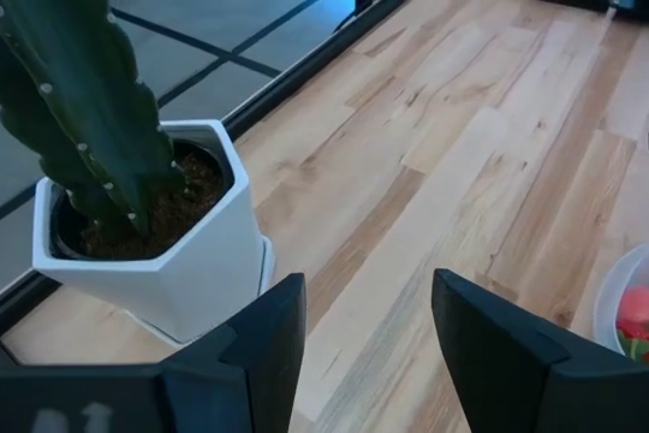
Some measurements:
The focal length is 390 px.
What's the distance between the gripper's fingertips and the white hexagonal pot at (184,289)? 16.8 centimeters
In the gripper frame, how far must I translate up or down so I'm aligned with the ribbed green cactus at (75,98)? up 4.8 centimeters
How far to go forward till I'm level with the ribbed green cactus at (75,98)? 8.2 centimeters
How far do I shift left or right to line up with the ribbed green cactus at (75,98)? left 12.4 centimeters
